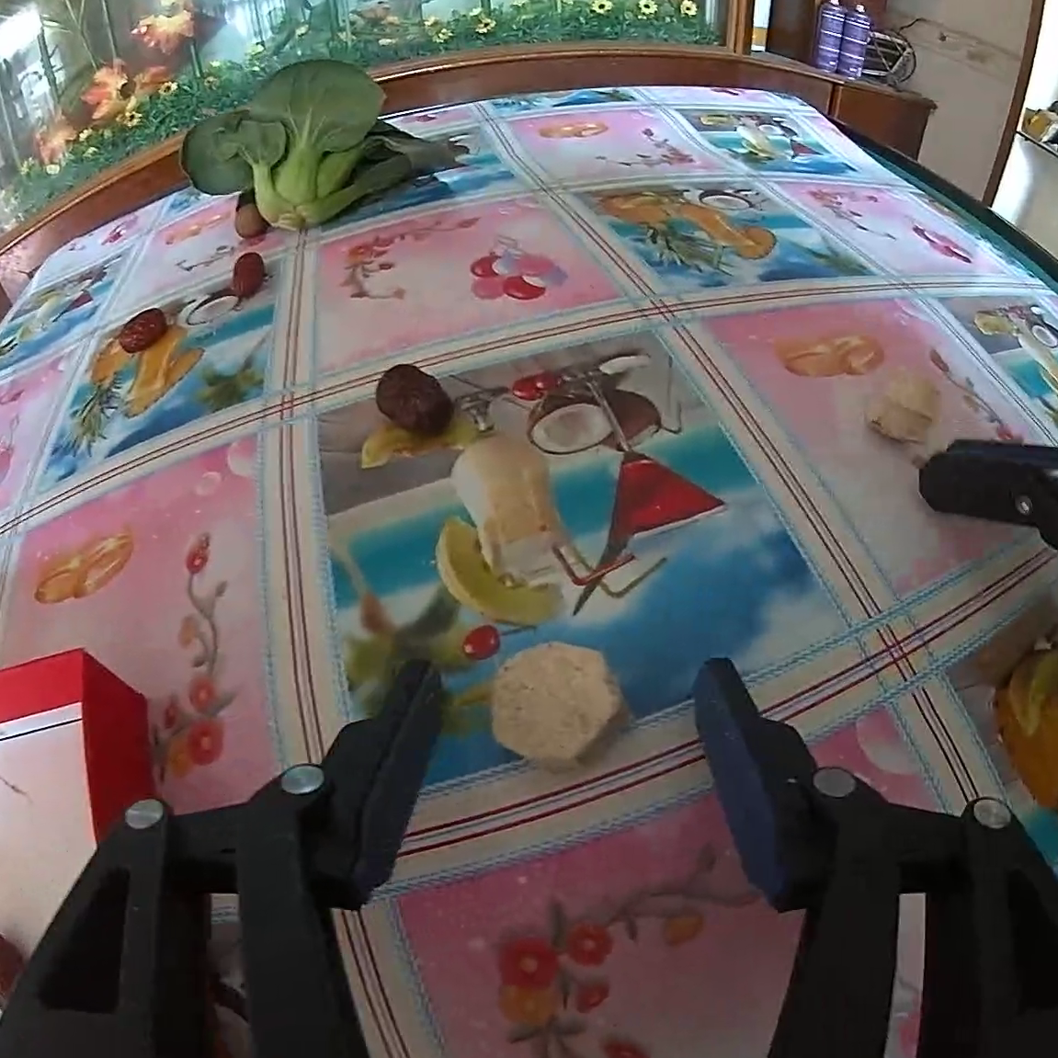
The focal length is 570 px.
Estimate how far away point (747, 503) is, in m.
0.15
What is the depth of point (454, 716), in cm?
12.2
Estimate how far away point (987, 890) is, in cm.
4.6
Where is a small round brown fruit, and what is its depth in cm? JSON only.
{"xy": [411, 399], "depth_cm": 16.1}
